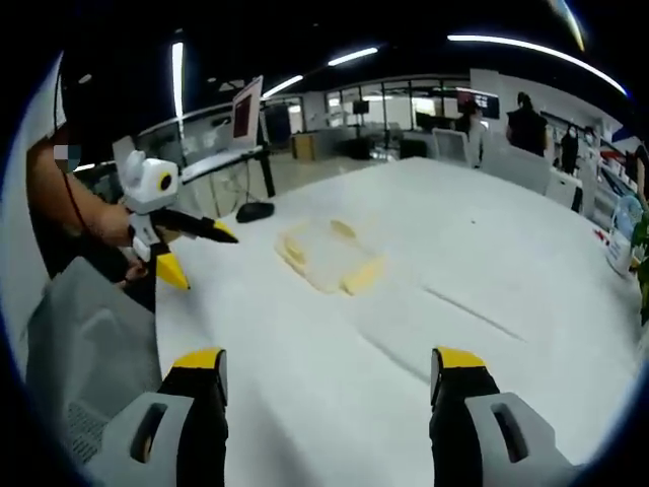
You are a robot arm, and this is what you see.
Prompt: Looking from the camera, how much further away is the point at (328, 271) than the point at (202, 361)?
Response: roughly 0.228 meters

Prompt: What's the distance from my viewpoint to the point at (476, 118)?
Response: roughly 1.541 meters

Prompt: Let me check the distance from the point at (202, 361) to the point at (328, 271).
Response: roughly 0.237 meters

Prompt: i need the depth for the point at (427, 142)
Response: roughly 3.661 meters

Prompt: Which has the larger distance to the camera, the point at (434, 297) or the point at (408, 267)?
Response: the point at (408, 267)

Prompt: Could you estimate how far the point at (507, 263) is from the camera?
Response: roughly 0.268 meters

